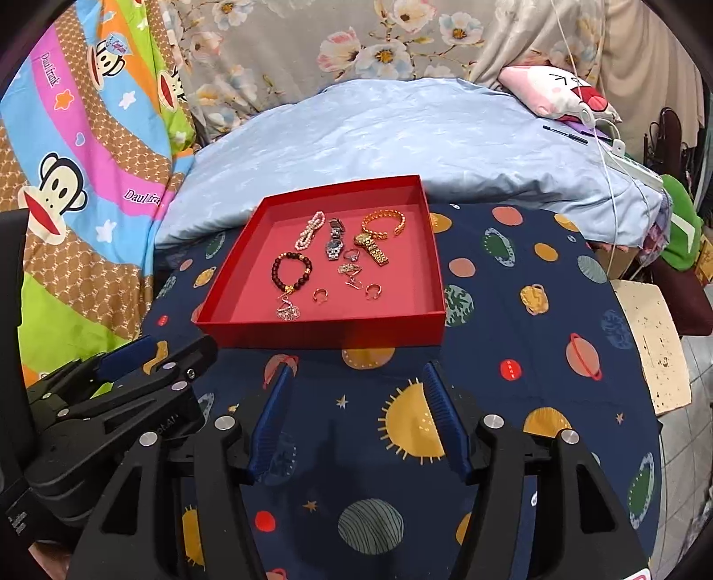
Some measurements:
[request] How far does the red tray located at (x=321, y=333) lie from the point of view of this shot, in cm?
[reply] 23.5 centimetres
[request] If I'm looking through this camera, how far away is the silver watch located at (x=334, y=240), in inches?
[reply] 13.8 inches
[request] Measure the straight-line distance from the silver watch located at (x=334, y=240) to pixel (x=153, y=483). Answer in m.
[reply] 0.332 metres
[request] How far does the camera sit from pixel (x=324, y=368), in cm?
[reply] 24.7 centimetres
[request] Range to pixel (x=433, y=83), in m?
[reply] 0.788 metres
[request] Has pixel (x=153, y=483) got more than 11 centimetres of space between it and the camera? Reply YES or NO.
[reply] NO
